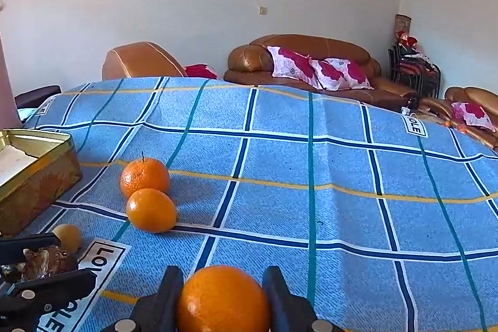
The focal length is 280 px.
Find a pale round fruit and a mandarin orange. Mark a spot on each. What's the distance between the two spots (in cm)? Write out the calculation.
Pale round fruit: pixel (69, 235), depth ≈ 19.0 cm
Mandarin orange: pixel (146, 172), depth ≈ 23.7 cm
Offset in the image plane ≈ 7.3 cm
Depth offset = 23.7 - 19.0 = 4.7 cm
Total distance = sqrt(offset in the image plane^2 + depth offset^2) = sqrt(7.3^2 + 4.7^2) = 8.7 cm
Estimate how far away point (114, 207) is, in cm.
24.6
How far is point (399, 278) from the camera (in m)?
0.173
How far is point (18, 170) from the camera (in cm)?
30.3
